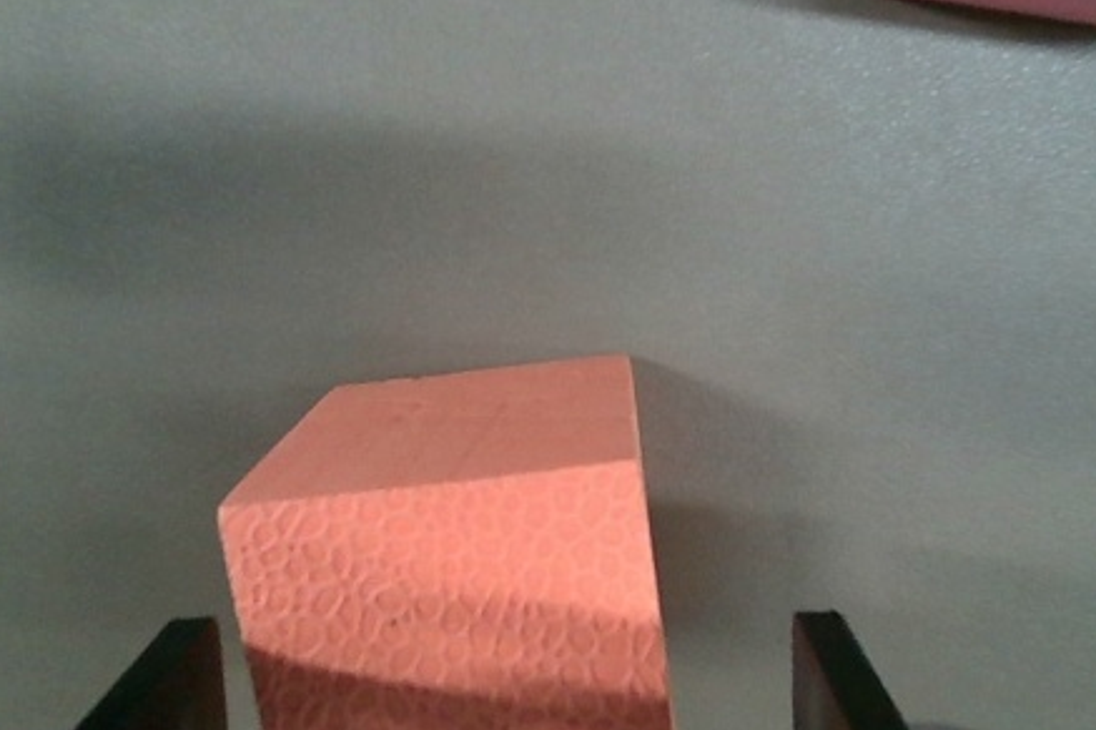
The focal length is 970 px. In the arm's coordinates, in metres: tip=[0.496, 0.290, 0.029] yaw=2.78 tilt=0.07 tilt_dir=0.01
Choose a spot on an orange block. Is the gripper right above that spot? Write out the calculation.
Orange block: at (460, 645)
Where the gripper would land: (511, 628)
Offset right in the picture ~ -0.003 m
Offset up in the picture ~ 0.015 m
Picture right, in the arm's axes = (cos(yaw), sin(yaw)) = (cos(2.78), sin(2.78)) = (-0.935, 0.354)
Picture up, in the arm's axes = (-sin(yaw), cos(yaw)) = (-0.354, -0.935)
Move = offset right * picture right + offset up * picture up = -0.003 * (-0.935, 0.354) + 0.015 * (-0.354, -0.935) = (-0.003, -0.015) m
New position = tip + move = (0.496, 0.290) + (-0.003, -0.015) = (0.493, 0.275) m
Length of the move = sqrt((-0.003)**2 + (-0.015)**2) = 0.015 m
Lined up (within 0.02 m)? 0.015 < 0.02, so yes
